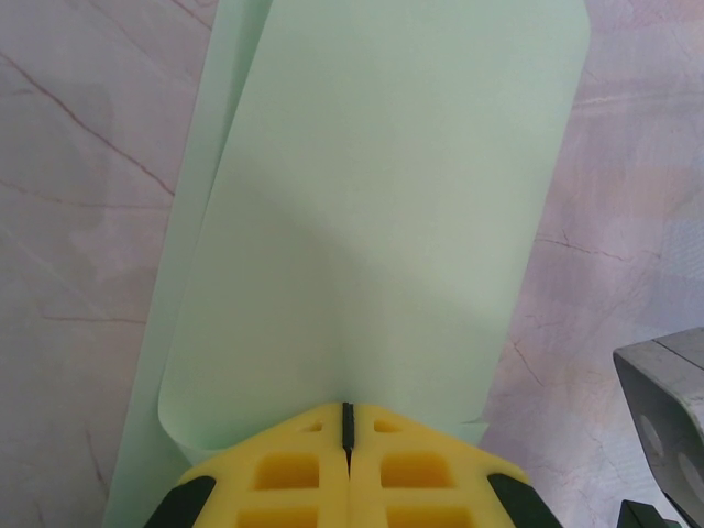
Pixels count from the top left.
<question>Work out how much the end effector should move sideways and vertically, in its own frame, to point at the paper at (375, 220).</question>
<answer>0.2 inches to the right, 1.6 inches up</answer>
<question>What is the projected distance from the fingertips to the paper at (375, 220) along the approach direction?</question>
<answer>about 0.7 inches</answer>
